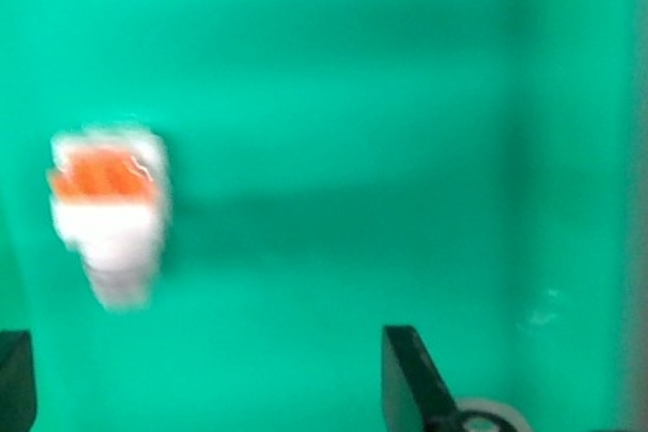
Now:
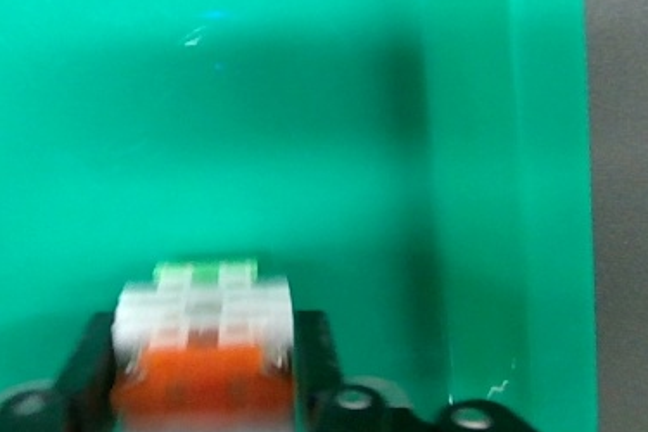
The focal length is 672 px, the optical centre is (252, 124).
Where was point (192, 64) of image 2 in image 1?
[398, 49]
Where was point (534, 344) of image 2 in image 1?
[608, 228]
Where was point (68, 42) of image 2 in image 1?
[321, 33]
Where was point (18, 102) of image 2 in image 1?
[285, 70]
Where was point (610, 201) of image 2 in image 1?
out of view
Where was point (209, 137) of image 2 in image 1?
[405, 95]
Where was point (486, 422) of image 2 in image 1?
on the gripper
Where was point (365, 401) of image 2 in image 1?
on the gripper
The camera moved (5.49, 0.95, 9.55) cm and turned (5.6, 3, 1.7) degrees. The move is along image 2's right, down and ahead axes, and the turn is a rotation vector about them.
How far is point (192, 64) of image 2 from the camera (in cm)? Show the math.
Match in image 1: (398, 49)
Lens distortion: small
With the camera's turn undone = (398, 49) rotated by (-5.6, -3, -1.7) degrees = (359, 112)
Parallax in x = 359 - 192 = 167 px
Pixels from centre = 359 - 252 = 107 px
Depth = (focal length * move right - pixels from centre * move ahead) / parallax = (672 * 5.49 - 107 * 9.55) / 167 = (3689.28 - 1021.85) / 167 = 2667.43 / 167 = 16.0 cm
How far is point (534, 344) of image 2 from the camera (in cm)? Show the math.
Match in image 1: (608, 228)
Lens distortion: small
With the camera's turn undone = (608, 228) rotated by (-5.6, -3, -1.7) degrees = (574, 283)
Parallax in y = 283 - 344 = -61 px
Pixels from centre = 283 - 124 = 159 px
Depth = (focal length * move down - pixels from centre * move ahead) / parallax = (672 * 0.95 - 159 * 9.55) / (-61) = (638.4 - 1518.45) / (-61) = -880.05 / (-61) = 14.4 cm
